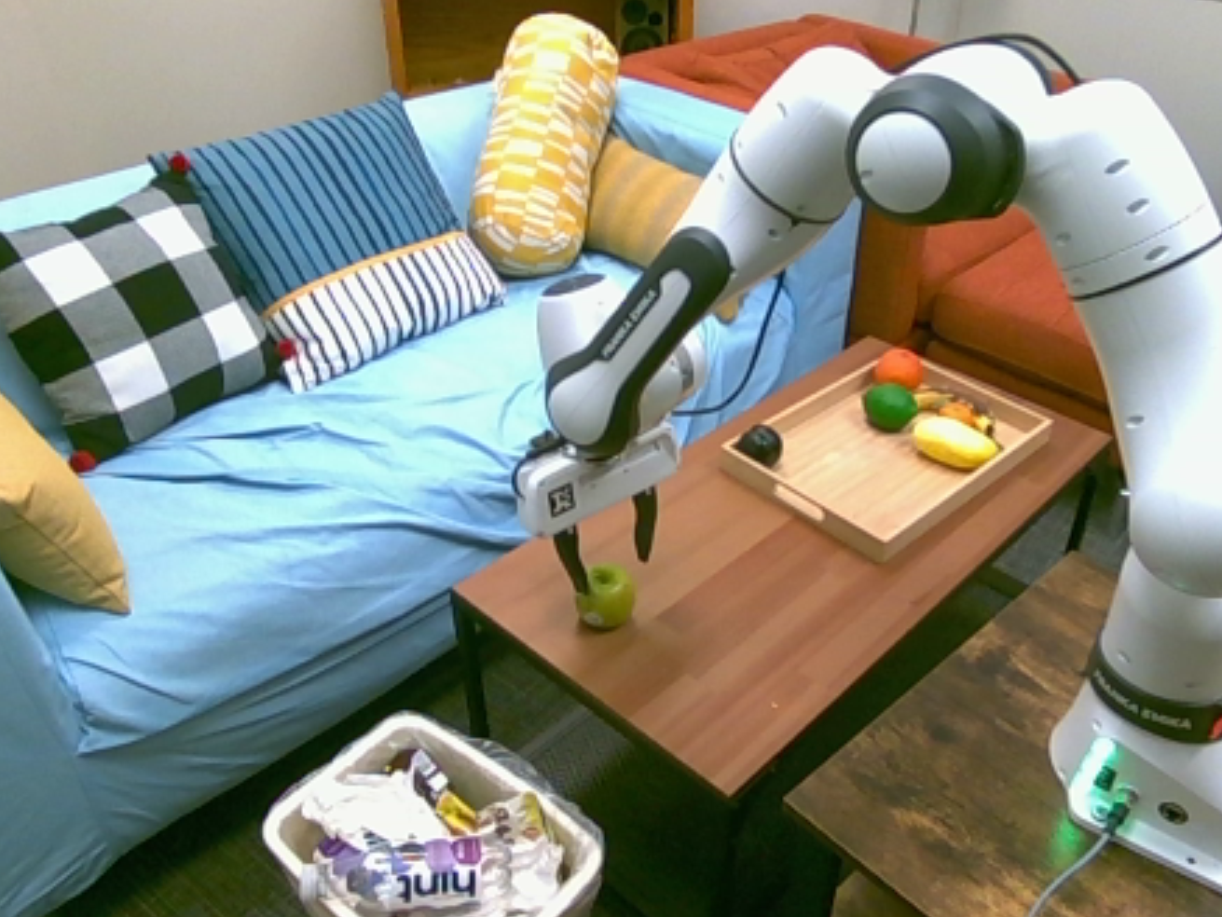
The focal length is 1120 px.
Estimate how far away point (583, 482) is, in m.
1.185
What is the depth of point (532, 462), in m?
1.150
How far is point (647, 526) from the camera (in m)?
1.273
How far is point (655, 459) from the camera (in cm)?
124.0
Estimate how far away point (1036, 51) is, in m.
0.844
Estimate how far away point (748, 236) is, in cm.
90.8
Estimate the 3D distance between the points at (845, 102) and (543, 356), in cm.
42.3
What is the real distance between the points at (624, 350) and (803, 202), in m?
0.200
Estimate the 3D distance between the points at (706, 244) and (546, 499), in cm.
36.5
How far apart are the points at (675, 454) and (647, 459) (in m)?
0.038
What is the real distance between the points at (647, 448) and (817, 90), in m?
0.492
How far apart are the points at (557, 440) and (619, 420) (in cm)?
17.8
